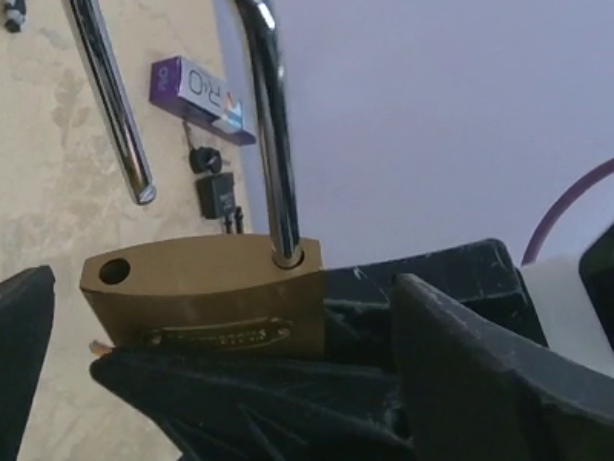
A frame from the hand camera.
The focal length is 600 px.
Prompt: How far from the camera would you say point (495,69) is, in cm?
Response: 70.2 cm

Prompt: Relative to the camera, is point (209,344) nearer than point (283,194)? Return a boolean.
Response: false

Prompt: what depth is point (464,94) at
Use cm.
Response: 72.2 cm

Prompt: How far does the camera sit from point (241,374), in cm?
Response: 15.3 cm

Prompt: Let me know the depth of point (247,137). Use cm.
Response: 75.7 cm

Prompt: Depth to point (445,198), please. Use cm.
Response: 76.3 cm

